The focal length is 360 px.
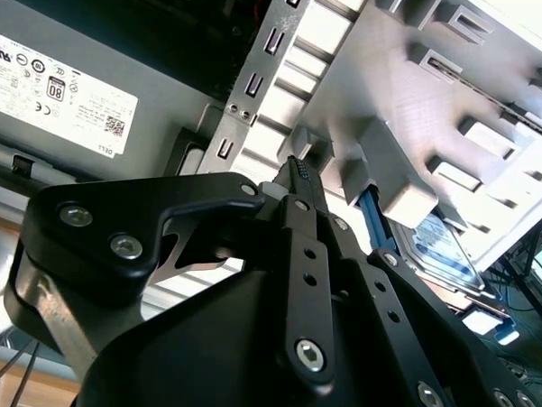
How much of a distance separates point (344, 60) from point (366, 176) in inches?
4.26

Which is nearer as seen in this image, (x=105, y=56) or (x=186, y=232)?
(x=186, y=232)

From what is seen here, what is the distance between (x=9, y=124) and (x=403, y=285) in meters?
0.222

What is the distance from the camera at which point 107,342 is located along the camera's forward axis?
0.066 metres

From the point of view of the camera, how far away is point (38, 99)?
19.3 centimetres

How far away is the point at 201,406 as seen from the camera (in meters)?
0.055

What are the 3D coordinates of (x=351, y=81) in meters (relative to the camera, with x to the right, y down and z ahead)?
(0.074, -0.112, 0.327)

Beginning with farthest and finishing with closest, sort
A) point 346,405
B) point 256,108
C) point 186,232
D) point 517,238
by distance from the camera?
point 517,238
point 256,108
point 186,232
point 346,405

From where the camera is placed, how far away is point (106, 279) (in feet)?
0.226

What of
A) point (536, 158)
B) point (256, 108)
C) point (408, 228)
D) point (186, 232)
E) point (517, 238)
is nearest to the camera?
point (186, 232)

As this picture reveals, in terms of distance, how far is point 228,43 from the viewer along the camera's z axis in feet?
1.001

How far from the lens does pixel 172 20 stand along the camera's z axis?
0.295 metres

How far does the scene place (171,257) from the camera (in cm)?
9.6

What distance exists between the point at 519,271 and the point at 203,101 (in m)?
1.243

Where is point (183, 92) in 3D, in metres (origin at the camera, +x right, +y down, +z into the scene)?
(-0.046, -0.059, 0.188)

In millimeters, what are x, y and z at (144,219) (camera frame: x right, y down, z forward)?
(-29, 4, 83)

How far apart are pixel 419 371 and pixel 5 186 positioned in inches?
9.25

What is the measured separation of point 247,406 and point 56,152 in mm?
205

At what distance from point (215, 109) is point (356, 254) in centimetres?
11.9

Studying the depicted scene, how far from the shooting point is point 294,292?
0.251 ft

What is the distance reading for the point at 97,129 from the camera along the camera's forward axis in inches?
7.91

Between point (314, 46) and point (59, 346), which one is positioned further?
point (314, 46)

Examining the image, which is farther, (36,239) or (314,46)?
(314,46)
